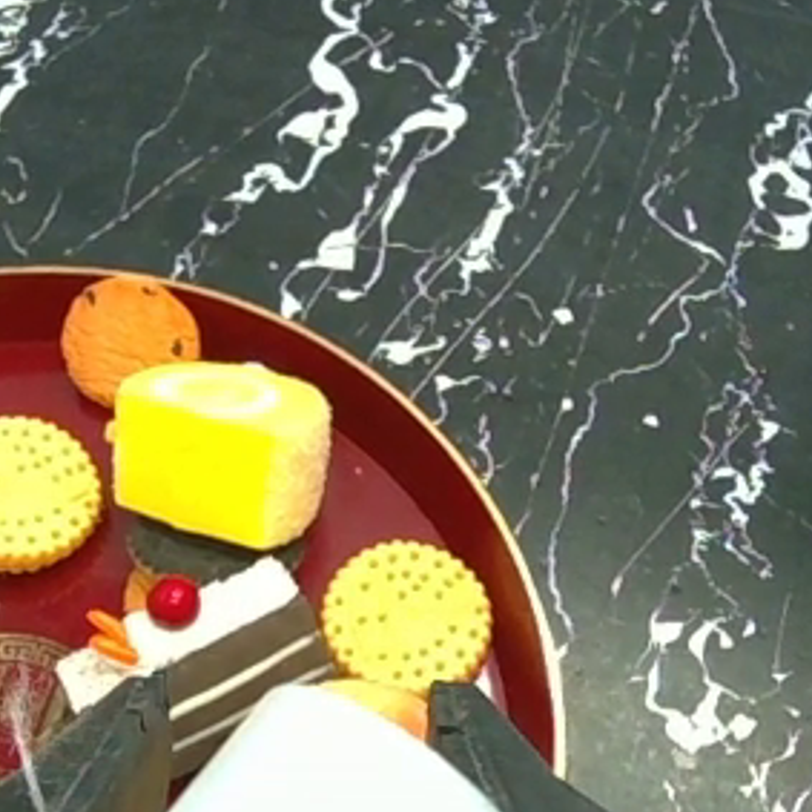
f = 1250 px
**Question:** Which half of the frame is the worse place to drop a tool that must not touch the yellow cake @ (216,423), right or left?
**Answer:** left

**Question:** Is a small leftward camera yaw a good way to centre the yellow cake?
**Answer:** yes

